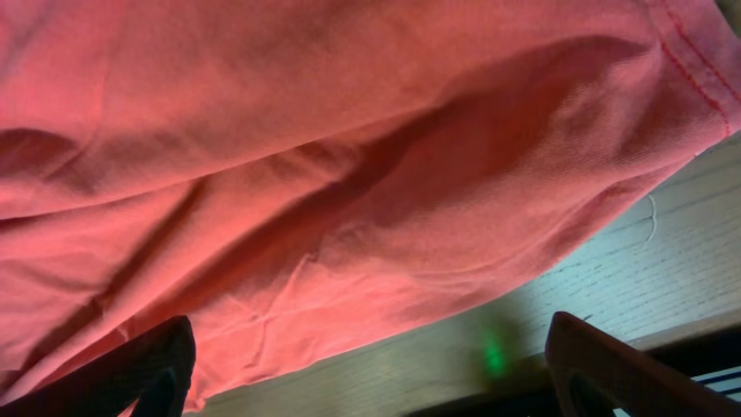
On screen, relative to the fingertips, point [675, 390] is lower.
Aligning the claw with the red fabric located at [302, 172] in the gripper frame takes 33 mm to the left and 8 mm up.
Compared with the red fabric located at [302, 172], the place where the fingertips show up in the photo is lower.
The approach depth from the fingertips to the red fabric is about 108 mm.
